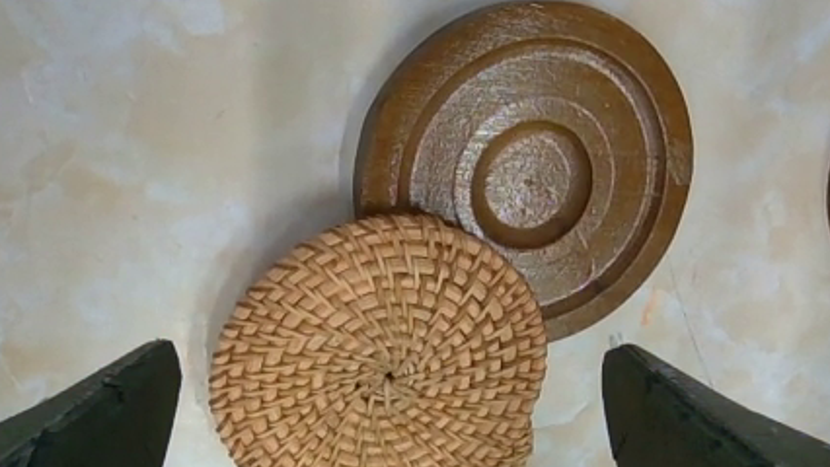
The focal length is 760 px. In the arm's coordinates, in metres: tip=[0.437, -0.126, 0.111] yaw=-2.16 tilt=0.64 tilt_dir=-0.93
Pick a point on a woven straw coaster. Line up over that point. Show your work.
Woven straw coaster: pixel (378, 368)
Where the gripper would land: (330, 266)
Offset right in the image ≈ 0.014 m
Offset up in the image ≈ -0.035 m
Image right, in the arm's axes = (cos(yaw), sin(yaw)) = (cos(-2.16), sin(-2.16)) = (-0.556, -0.831)
Image up, in the arm's axes = (-sin(yaw), cos(yaw)) = (0.831, -0.556)
Move = offset right · image right + offset up · image up = 0.014 · (-0.556, -0.831) + (-0.035) · (0.831, -0.556) = (-0.037, 0.008) m
Target = tip + move = (0.437, -0.126) + (-0.037, 0.008) = (0.400, -0.118) m
Length of the move = √((-0.037)² + 0.008²) = 0.038 m
Already lined up (within 0.02 m)? 0.038 ≥ 0.02, so no
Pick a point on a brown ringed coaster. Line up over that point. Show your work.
Brown ringed coaster: pixel (534, 125)
Where the gripper would land: (330, 266)
Offset right in the image ≈ 0.065 m
Offset up in the image ≈ 0.038 m
Image right, in the arm's axes = (cos(yaw), sin(yaw)) = (cos(-2.16), sin(-2.16)) = (-0.556, -0.831)
Image up, in the arm's axes = (-sin(yaw), cos(yaw)) = (0.831, -0.556)
Move = offset right · image right + offset up · image up = 0.065 · (-0.556, -0.831) + 0.038 · (0.831, -0.556) = (-0.005, -0.075) m
Target = tip + move = (0.437, -0.126) + (-0.005, -0.075) = (0.432, -0.201) m
Length of the move = √((-0.005)² + (-0.075)²) = 0.075 m
Already lined up (within 0.02 m)? 0.075 ≥ 0.02, so no
